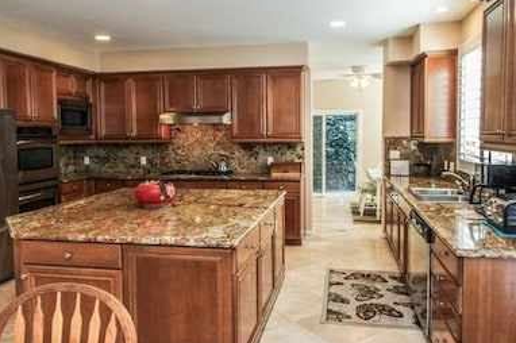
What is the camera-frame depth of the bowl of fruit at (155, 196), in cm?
298.2
